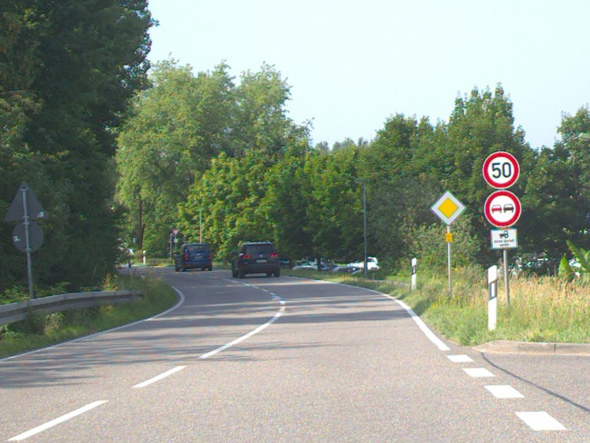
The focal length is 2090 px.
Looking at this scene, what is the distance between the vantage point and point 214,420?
16.7 meters

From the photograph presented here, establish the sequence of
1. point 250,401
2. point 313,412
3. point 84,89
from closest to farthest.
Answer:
point 313,412 < point 250,401 < point 84,89

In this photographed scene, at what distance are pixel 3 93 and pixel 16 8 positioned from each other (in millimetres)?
11063

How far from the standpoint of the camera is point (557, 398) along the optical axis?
58.6 feet

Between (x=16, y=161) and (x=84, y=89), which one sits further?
(x=84, y=89)

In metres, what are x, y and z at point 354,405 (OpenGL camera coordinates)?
(0.51, -1.55, -17.66)

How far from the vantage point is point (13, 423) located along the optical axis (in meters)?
17.3

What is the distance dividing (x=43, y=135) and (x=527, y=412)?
50396mm

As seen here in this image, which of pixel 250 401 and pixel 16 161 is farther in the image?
pixel 16 161

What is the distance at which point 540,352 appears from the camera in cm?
2441

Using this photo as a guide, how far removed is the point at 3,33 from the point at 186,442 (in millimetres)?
49552

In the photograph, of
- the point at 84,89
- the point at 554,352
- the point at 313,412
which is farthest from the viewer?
the point at 84,89

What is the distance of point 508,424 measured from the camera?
607 inches

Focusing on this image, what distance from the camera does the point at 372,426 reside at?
1567 centimetres

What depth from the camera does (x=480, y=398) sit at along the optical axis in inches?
710

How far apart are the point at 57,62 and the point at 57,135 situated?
12.1ft

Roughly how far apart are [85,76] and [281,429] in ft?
191

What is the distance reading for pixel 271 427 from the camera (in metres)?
15.9

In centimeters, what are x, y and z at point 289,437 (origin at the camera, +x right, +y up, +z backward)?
(-4, -155, -1513)

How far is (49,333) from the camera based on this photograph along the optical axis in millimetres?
34035

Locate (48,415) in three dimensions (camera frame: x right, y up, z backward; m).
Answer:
(-2.12, -1.65, -18.12)

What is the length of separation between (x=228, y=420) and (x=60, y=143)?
49579mm
